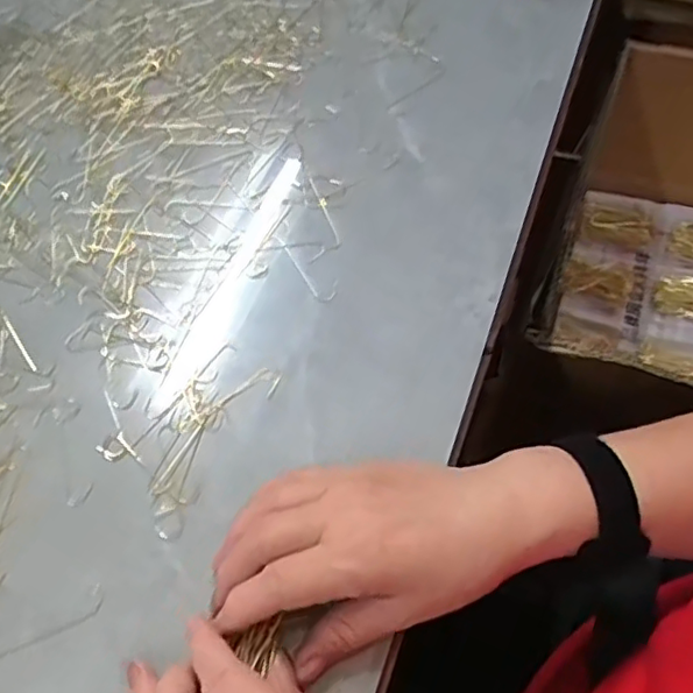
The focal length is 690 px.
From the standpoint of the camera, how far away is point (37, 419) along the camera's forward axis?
392 mm

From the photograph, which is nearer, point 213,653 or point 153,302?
point 213,653

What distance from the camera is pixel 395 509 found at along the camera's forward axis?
1.013 ft

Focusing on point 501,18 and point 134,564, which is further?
point 501,18

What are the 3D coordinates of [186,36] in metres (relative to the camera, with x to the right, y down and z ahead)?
(-0.128, -0.249, 0.554)

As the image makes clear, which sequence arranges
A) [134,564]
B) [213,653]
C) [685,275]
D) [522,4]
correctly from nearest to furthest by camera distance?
[213,653], [134,564], [522,4], [685,275]

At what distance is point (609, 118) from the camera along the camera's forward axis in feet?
2.200

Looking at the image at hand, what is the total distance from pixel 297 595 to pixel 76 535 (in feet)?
0.449

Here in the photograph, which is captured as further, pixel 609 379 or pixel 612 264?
pixel 612 264

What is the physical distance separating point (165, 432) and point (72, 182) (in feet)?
0.691

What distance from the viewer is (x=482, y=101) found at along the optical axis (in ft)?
1.593

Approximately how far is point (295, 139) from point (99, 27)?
0.212m

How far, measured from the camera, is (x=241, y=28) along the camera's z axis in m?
0.548

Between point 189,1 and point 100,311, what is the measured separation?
307mm

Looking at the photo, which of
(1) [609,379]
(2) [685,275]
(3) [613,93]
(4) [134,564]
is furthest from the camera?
(2) [685,275]

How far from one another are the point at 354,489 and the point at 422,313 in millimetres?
132

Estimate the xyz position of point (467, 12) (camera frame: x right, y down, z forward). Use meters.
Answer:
(0.092, -0.255, 0.525)

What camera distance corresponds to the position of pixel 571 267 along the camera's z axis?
2.388 ft

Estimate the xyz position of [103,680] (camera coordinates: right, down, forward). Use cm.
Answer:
(-11.4, 15.7, 32.4)

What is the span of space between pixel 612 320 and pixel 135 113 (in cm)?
49.2

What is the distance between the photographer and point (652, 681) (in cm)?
28.4

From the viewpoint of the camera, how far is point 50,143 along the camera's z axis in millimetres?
498

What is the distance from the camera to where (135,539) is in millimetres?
357
